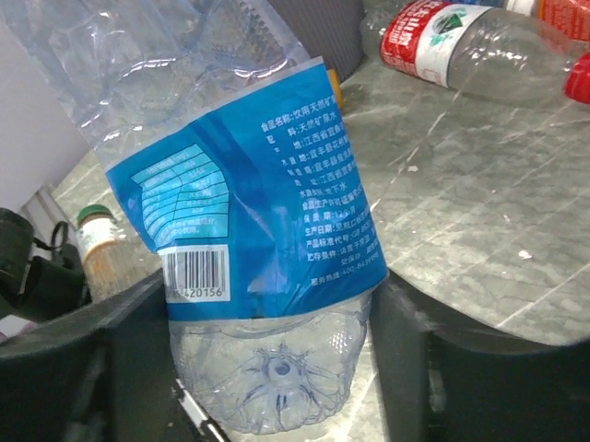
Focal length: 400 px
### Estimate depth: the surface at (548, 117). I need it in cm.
30.2 centimeters

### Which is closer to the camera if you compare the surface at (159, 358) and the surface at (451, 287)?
the surface at (159, 358)

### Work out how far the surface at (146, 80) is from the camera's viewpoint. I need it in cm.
11.2 centimeters

